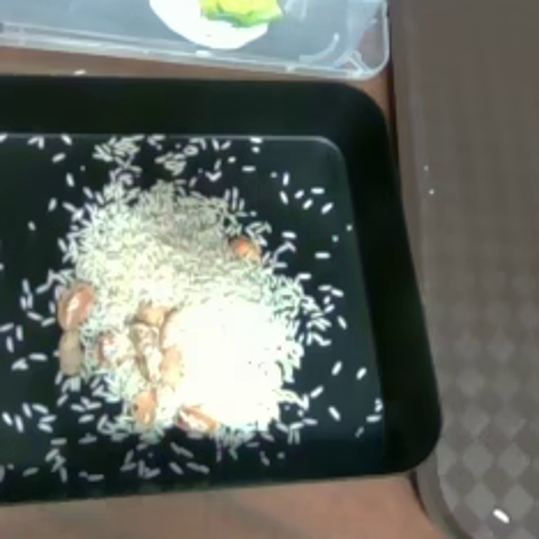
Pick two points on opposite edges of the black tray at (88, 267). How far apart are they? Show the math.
True size: about 19.0 cm
Endpoints: (83, 495), (93, 78)
Size in the image = sqrt((93 - 83)^2 + (495 - 78)^2) = 417 px
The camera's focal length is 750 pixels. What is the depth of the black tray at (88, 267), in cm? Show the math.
Depth = focal length * true size / size in the image = 750 * 19.0 / 417 = 34.2 cm
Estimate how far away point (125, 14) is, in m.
0.40
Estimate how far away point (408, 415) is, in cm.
33.7
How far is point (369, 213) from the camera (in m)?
0.38
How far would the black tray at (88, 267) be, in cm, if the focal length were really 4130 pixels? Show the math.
Depth = focal length * true size / size in the image = 4130 * 19.0 / 417 = 188.2 cm
